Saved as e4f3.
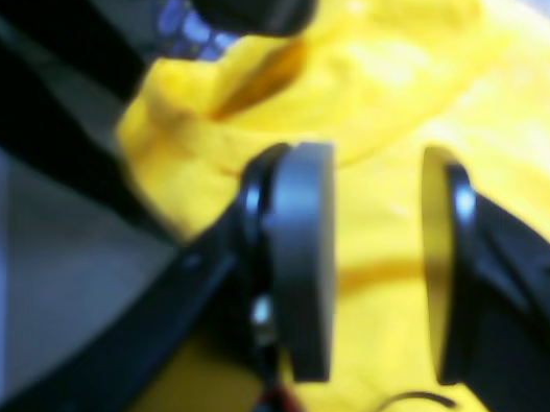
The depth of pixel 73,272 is 1.4 m.
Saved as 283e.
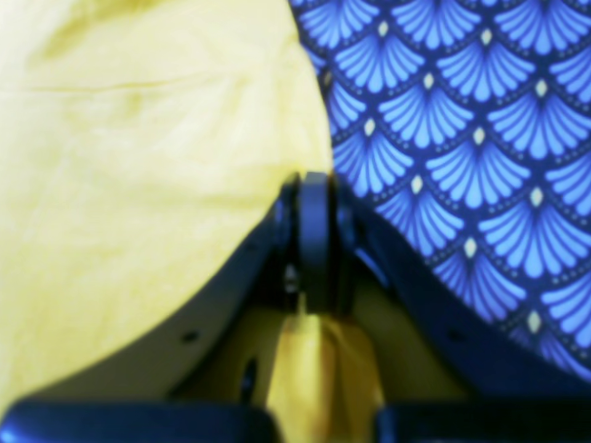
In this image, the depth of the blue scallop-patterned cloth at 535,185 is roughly 0.1 m.
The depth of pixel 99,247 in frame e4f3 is 1.3 m.
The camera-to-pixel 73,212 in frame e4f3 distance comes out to 1.4 m.
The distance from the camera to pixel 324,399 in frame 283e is 0.1 m.
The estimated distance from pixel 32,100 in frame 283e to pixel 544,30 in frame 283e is 0.2 m.
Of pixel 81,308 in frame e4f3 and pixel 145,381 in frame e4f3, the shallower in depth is pixel 145,381 in frame e4f3.
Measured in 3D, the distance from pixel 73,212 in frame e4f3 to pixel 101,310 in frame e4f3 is 0.3 m.
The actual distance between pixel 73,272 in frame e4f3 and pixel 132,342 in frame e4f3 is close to 1.4 m.
